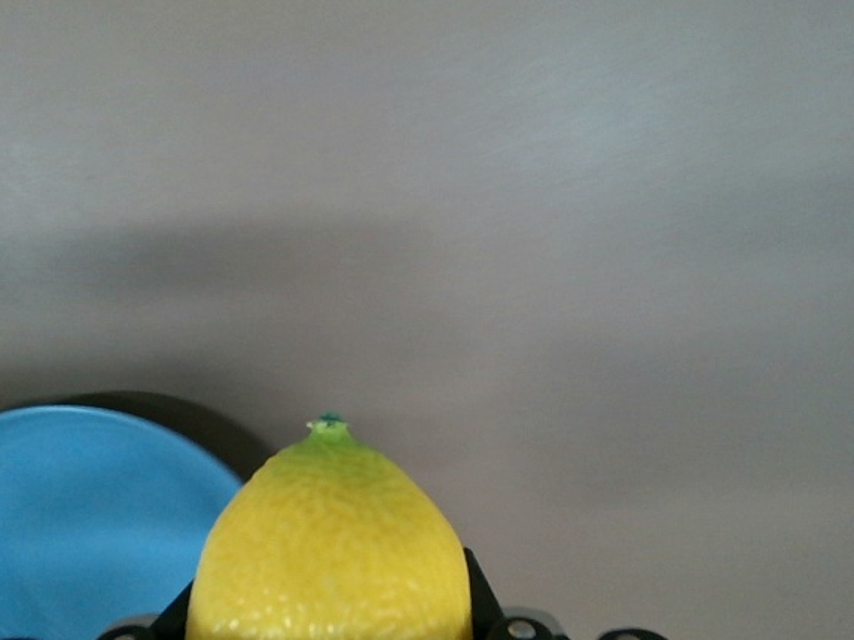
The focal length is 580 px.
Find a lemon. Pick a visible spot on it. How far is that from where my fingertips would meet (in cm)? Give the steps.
Where the fingertips would meet: at (343, 569), depth: about 16.4 cm
Lemon: at (329, 599), depth: about 10.1 cm
Forward = object depth - fingertip depth = 10.1 - 16.4 = -6.3 cm
Right of the fingertips: about 0.2 cm
Down from the fingertips: about -1.7 cm
Straight-line distance = sqrt(forward^2 + right^2 + down^2) = sqrt((-6.3)^2 + 0.2^2 + (-1.7)^2) = 6.5 cm
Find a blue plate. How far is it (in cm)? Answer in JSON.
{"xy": [58, 521], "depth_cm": 29.2}
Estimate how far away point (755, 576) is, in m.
0.300
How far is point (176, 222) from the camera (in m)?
0.258
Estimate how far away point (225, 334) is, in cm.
27.2
